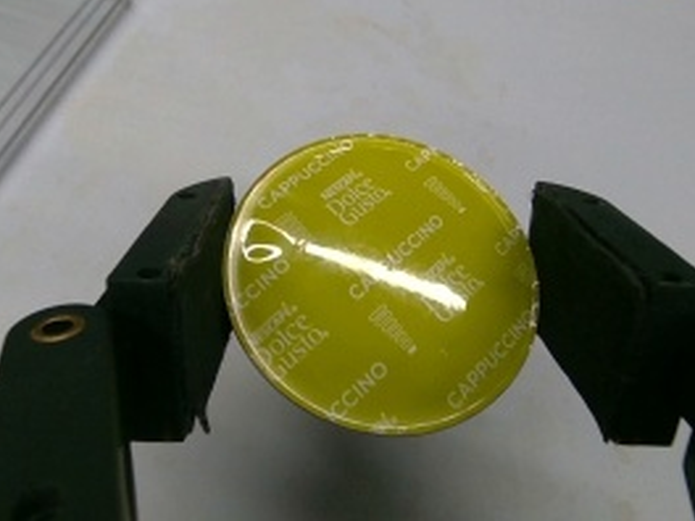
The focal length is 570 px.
the yellow capsule est. width: 4.7cm.
